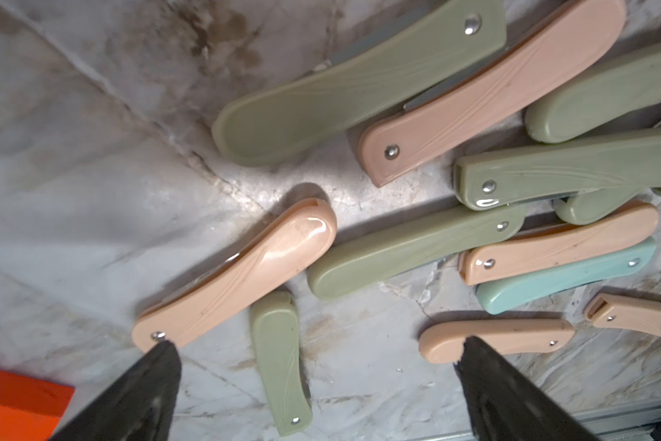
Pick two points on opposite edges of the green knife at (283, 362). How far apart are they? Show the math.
Real size: about 2.2 cm
Edges: (256, 366), (301, 360)
Size in pixels = sqrt((301 - 256)^2 + (366 - 360)^2) = 45 px
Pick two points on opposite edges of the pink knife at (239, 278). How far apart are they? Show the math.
Real size: about 9.9 cm
Edges: (140, 350), (333, 211)
Size in pixels = sqrt((333 - 140)^2 + (350 - 211)^2) = 238 px
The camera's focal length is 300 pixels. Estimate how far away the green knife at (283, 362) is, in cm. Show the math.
Distance = focal length * real size / size in pixels = 300 * 2.2 / 45 = 14.7 cm
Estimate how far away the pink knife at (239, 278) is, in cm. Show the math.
Distance = focal length * real size / size in pixels = 300 * 9.9 / 238 = 12.5 cm
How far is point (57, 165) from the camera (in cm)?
9.8
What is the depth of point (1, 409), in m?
0.12
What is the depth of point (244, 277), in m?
0.12
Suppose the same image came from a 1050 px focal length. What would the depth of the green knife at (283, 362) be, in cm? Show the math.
Distance = focal length * real size / size in pixels = 1050 * 2.2 / 45 = 51.3 cm
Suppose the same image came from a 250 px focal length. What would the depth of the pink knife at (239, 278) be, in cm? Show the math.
Distance = focal length * real size / size in pixels = 250 * 9.9 / 238 = 10.4 cm
